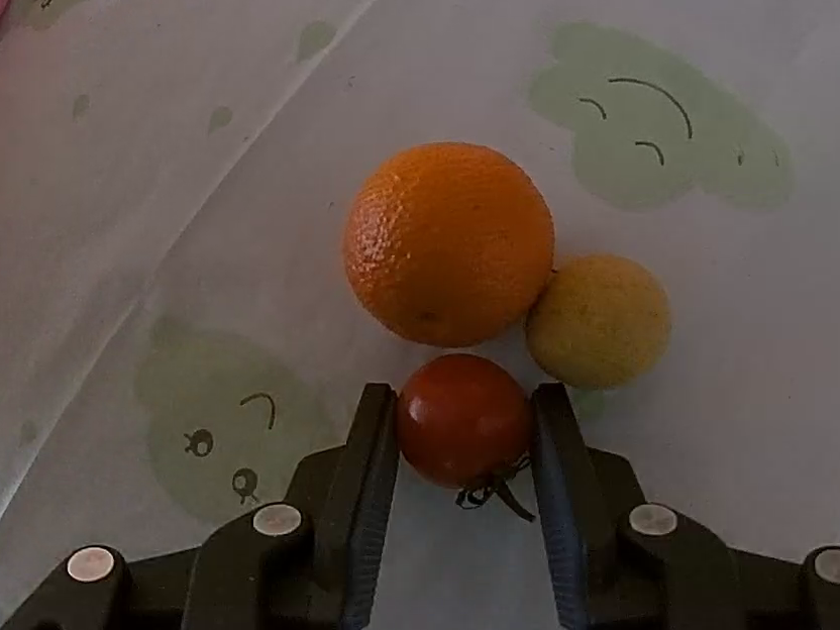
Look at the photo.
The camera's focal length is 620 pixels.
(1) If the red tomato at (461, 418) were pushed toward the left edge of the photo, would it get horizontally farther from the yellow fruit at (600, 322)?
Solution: Yes.
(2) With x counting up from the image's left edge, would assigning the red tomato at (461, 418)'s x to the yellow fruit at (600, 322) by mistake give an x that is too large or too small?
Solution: Too small.
